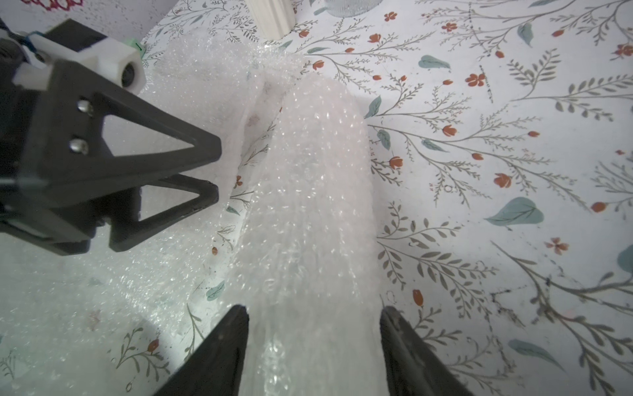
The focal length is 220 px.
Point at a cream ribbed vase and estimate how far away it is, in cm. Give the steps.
Location: (273, 14)
Edges: (254, 19), (295, 19)
Size in pixels = 295 - 254 = 41 px
True size ≈ 5.9 cm
Depth = focal length · true size / size in pixels = 220 · 5.9 / 41 = 31.7 cm
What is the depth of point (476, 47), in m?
0.227
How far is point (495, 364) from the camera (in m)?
0.129
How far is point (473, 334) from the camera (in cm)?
13.7
